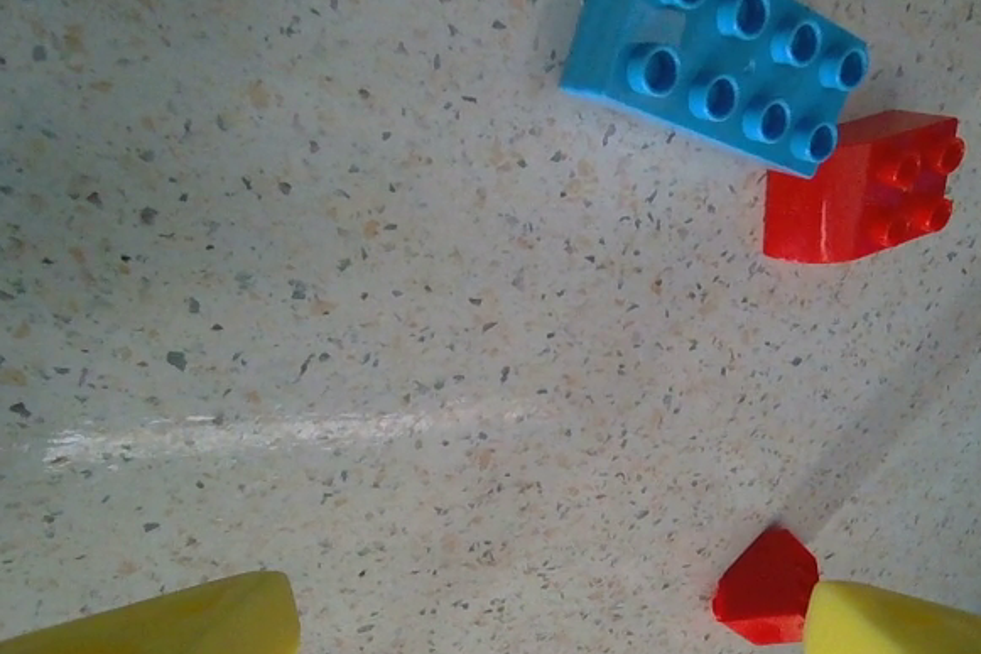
### I'm teleoperating. How do I nudge the gripper in its own frame to get to the red lego at pixel column 853, row 195?
[a] right: 0.08 m, up: 0.04 m, forward: 0.10 m [b] right: 0.08 m, down: 0.04 m, forward: 0.10 m [c] left: 0.08 m, up: 0.04 m, forward: 0.10 m [d] left: 0.08 m, down: 0.04 m, forward: 0.10 m
a

### For the next grasp on the blue lego at pixel column 718, row 59, shift left or shift right?
[a] left [b] right
b

### How far does the hand have to reach forward to get level with the blue lego at pixel column 718, row 59?
[a] 0.05 m [b] 0.08 m [c] 0.03 m [d] 0.02 m
b

